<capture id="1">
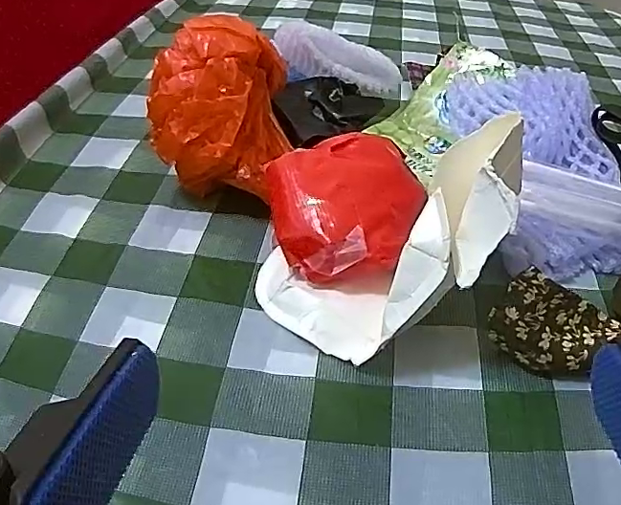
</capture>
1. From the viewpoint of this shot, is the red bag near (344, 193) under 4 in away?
nope
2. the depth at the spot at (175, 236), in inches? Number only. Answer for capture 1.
10.5
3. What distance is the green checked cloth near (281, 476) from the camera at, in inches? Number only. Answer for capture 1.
7.1
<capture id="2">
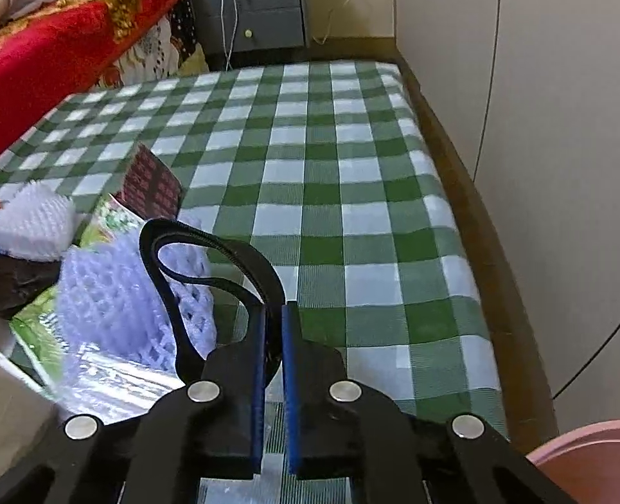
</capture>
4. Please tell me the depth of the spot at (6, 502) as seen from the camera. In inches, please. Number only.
1.6
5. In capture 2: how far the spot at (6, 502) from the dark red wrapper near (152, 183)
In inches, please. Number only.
10.0
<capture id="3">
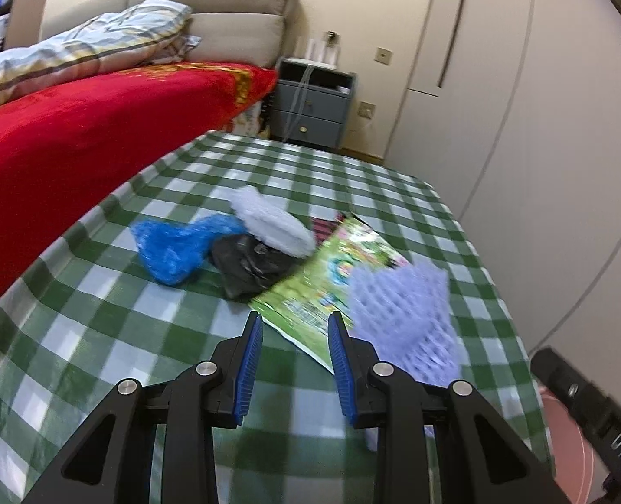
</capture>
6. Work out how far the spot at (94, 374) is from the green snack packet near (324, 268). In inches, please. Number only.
7.5
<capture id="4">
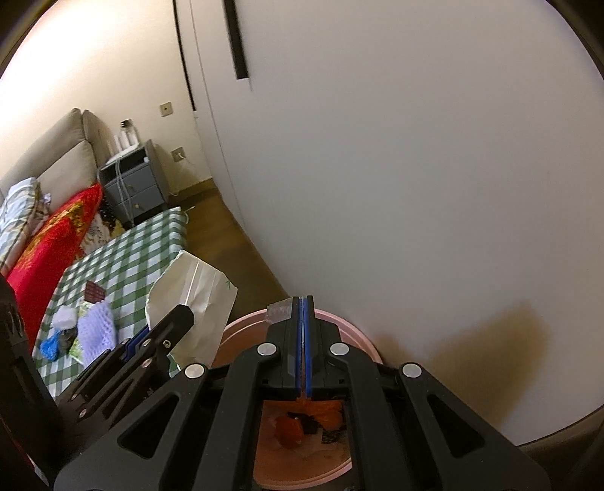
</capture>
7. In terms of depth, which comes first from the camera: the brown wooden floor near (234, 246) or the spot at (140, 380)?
spot at (140, 380)
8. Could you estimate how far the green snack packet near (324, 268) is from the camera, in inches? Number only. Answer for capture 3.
8.7
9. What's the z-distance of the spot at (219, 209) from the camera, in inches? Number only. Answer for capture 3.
10.9
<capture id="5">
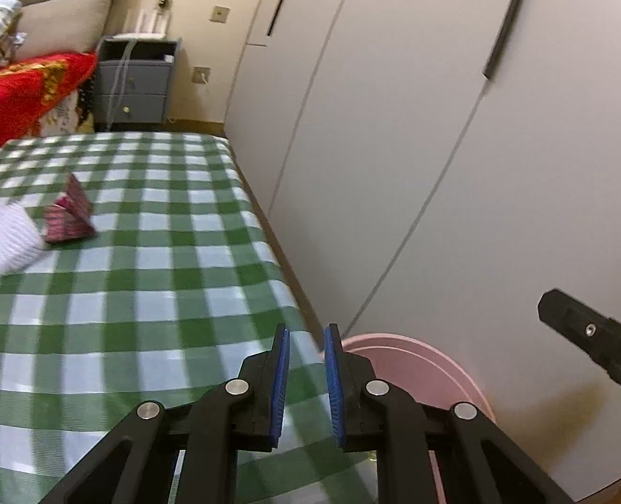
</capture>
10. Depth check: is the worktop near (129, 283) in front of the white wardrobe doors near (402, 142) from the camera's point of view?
yep
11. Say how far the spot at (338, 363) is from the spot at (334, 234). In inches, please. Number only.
18.2
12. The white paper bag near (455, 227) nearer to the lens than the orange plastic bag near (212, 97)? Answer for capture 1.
yep
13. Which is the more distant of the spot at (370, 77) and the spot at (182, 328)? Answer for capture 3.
spot at (370, 77)
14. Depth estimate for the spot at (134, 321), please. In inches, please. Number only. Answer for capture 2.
7.1
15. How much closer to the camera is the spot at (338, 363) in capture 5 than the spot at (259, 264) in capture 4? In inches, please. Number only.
30.1
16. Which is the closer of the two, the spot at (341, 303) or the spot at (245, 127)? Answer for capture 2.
spot at (341, 303)
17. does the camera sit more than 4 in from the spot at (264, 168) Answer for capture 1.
yep
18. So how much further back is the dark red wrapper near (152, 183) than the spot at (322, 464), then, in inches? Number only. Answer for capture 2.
7.9
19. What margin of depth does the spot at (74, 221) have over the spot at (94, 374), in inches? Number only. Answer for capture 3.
2.5
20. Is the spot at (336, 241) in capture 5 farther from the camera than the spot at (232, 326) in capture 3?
yep
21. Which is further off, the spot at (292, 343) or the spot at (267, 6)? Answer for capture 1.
spot at (267, 6)
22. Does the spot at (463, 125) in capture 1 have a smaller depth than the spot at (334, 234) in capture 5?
yep
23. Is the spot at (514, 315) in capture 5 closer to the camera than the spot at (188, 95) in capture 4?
yep
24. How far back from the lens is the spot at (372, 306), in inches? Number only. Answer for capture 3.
6.9
